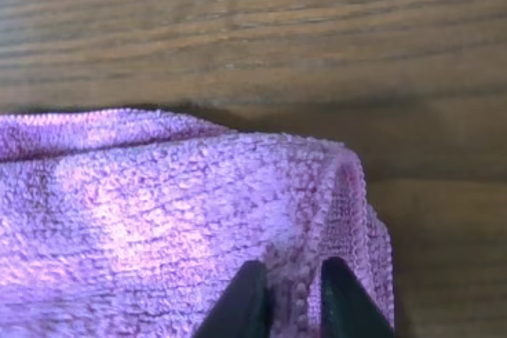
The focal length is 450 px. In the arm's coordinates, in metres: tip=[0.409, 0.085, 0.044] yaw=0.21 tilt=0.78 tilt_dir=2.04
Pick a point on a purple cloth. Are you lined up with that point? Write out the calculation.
Purple cloth: pixel (58, 232)
Where the gripper would land if it went straight down: (329, 288)
Gap right in the image ≈ -0.091 m
Gap up in the image ≈ 0.017 m
Image right, in the arm's axes = (cos(yaw), sin(yaw)) = (cos(0.21), sin(0.21)) = (0.978, 0.208)
Image up, in the arm's axes = (-sin(yaw), cos(yaw)) = (-0.208, 0.978)
Move = gap right × image right + gap up × image up = -0.091 × (0.978, 0.208) + 0.017 × (-0.208, 0.978) = (-0.093, -0.002) m
Target = tip + move = (0.409, 0.085) + (-0.093, -0.002) = (0.316, 0.083) m
Length of the move = √((-0.093)² + (-0.002)²) = 0.093 m
Lined up (within 0.02 m)? 0.093 ≥ 0.02, so no
